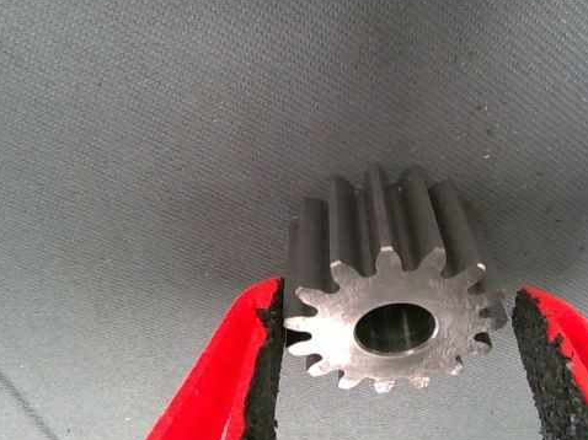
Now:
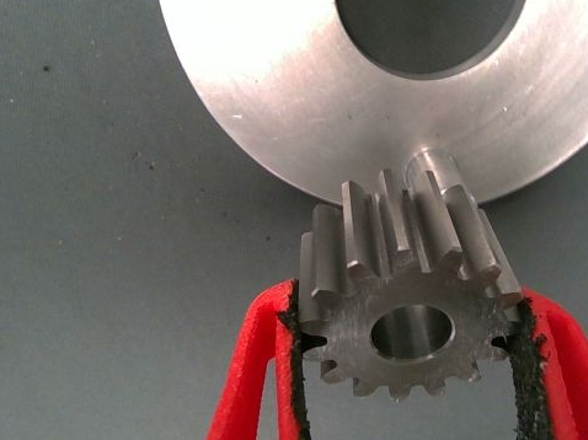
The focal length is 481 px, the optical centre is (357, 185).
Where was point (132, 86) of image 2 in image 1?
[539, 1]
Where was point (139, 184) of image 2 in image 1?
[460, 155]
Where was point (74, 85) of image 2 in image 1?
out of view
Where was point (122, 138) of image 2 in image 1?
[477, 82]
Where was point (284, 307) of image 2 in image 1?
on the gripper
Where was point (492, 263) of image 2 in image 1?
on the gripper
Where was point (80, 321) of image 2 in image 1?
hidden
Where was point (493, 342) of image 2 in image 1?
on the gripper
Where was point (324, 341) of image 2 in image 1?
on the gripper
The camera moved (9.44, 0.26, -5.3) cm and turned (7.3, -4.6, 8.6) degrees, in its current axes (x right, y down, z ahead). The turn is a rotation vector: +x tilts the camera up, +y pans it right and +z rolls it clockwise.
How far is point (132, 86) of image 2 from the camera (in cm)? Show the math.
In image 1: (539, 1)
Lens distortion: small
Without the rotation = (539, 1) rotated by (-7.3, 4.6, -8.6) degrees = (550, 36)
Parallax in x = 550 - 132 = 418 px
Pixels from centre = 550 - 357 = 193 px
Depth = (focal length × move right - pixels from centre × move ahead) / parallax = (481 × 9.44 - 193 × (-5.3)) / 418 = (4540.64 - (-1022.9)) / 418 = 5563.54 / 418 = 13.3 cm
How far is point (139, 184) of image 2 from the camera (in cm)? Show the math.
In image 1: (460, 155)
Lens distortion: small
Without the rotation = (460, 155) rotated by (-7.3, 4.6, -8.6) degrees = (500, 198)
Parallax in x = 500 - 139 = 361 px
Pixels from centre = 500 - 357 = 143 px
Depth = (focal length × move right - pixels from centre × move ahead) / parallax = (481 × 9.44 - 143 × (-5.3)) / 361 = (4540.64 - (-757.9)) / 361 = 5298.54 / 361 = 14.7 cm
